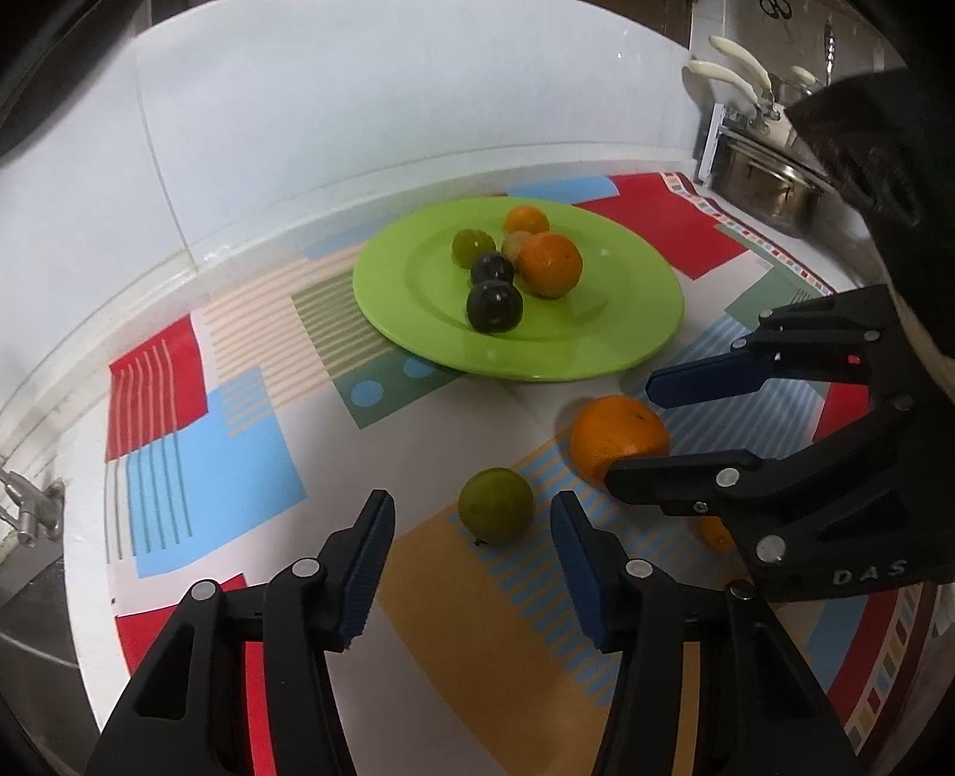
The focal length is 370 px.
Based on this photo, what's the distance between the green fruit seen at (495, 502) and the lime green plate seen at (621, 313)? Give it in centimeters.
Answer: 14.7
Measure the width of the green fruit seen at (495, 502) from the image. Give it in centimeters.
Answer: 2.6
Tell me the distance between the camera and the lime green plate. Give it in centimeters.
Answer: 20.4
